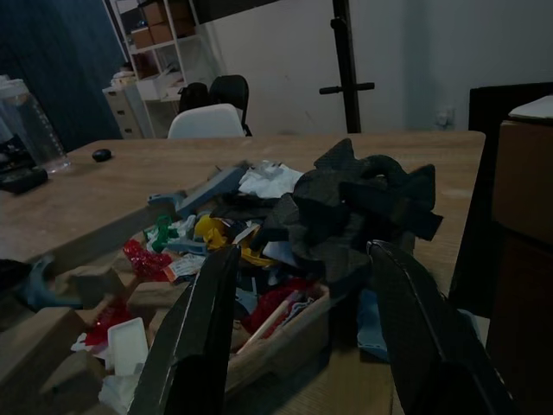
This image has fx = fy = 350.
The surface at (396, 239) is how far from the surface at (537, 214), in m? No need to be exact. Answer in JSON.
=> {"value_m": 0.15}
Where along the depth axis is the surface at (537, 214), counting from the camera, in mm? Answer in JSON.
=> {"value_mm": 279}
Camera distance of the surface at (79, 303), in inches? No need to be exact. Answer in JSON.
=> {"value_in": 13}
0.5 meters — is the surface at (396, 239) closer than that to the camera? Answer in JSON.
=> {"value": true}
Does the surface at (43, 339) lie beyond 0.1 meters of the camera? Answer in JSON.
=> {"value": true}
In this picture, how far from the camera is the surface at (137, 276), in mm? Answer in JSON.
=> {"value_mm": 331}
